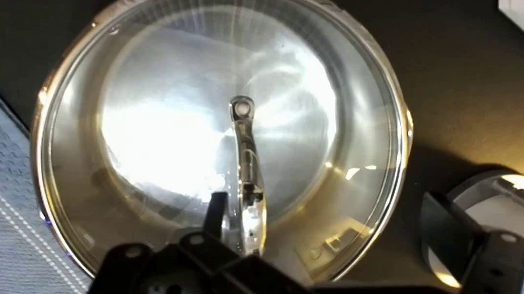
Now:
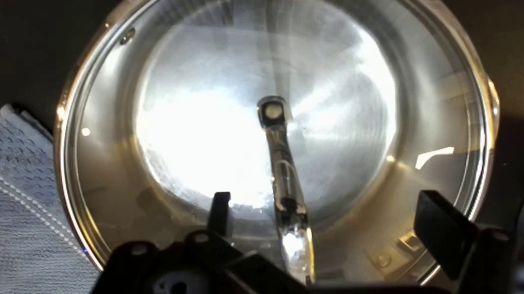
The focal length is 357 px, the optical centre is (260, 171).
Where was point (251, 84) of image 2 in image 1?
[215, 88]
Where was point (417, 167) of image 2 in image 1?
[347, 177]
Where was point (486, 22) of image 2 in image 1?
[410, 65]
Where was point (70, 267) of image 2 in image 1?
[7, 246]
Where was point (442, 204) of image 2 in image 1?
on the gripper
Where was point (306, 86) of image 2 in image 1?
[263, 96]
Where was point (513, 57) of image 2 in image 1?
[428, 96]
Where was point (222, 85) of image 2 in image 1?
[189, 85]
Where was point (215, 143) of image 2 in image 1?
[174, 137]
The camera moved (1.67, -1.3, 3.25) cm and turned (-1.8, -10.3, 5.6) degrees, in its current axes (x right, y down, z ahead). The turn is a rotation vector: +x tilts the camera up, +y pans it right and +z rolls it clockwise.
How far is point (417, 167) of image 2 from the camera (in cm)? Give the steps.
In image 1: (347, 177)
Lens distortion: small
Corrected for the turn = (347, 177) rotated by (1.8, 10.3, -5.6) degrees = (418, 153)
Parallax in y = 153 − 167 = -14 px
Pixels from centre = 153 − 171 = -18 px
Depth = (focal length × move down − pixels from centre × move ahead) / parallax = (357 × (-1.3) − (-18) × 3.25) / (-14) = (-464.1 − (-58.5)) / (-14) = -405.6 / (-14) = 29.0 cm
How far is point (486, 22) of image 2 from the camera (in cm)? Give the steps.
In image 1: (410, 65)
Lens distortion: small
Corrected for the turn = (410, 65) rotated by (1.8, 10.3, -5.6) degrees = (481, 22)
Parallax in x = 481 − 486 = -5 px, too small to triangulate
Depth ≈ 28.8 cm
